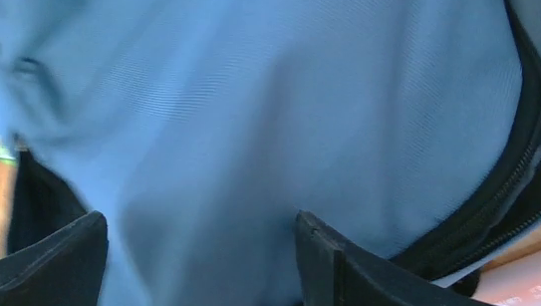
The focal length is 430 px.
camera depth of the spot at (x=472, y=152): 0.160 m
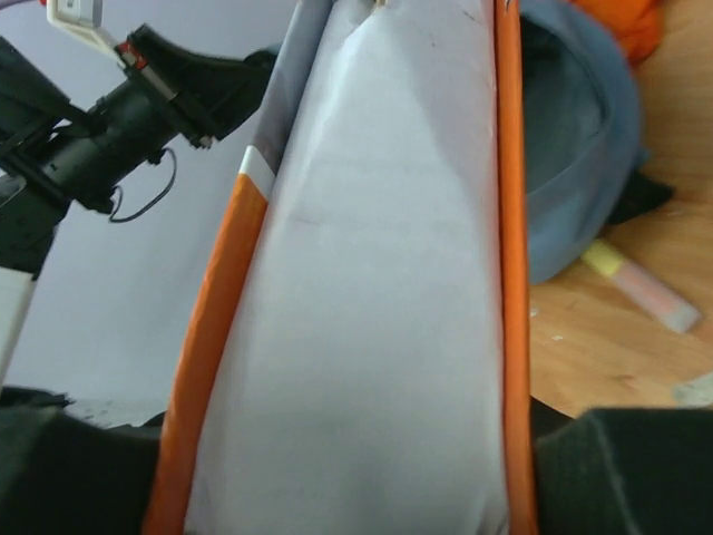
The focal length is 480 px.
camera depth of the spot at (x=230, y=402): 0.067 m
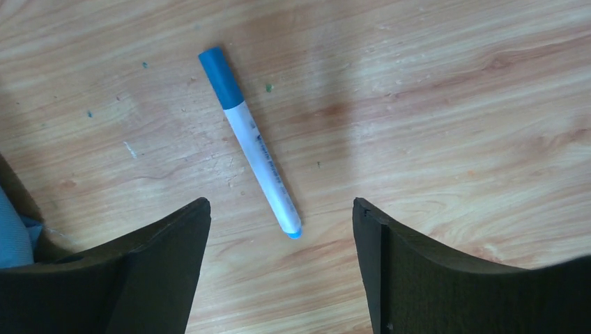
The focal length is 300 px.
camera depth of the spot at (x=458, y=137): 0.176 m
